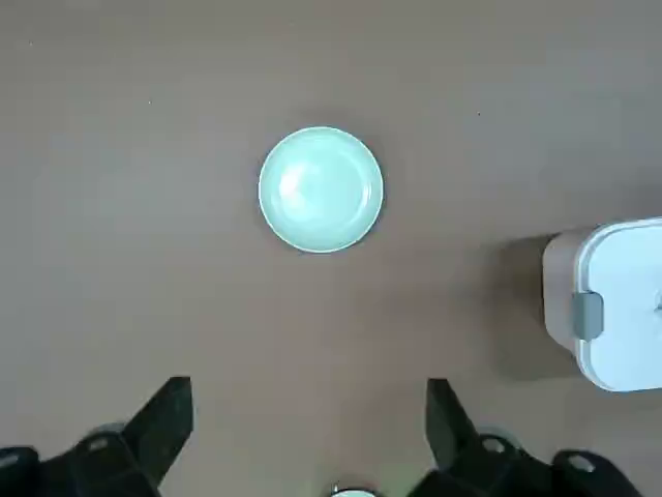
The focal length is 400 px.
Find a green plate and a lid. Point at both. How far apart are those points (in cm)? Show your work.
Green plate: pixel (321, 188), depth ≈ 65.3 cm
Lid: pixel (617, 305), depth ≈ 54.9 cm
Gap in the image plane ≈ 44.8 cm
Depth gap = 65.3 − 54.9 = 10.4 cm
Straight-line distance = √(gap in the image plane² + depth gap²) = √(44.8² + 10.4²) = 46.0 cm
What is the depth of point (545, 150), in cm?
66.8
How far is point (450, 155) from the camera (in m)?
0.67
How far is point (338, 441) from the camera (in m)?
0.72
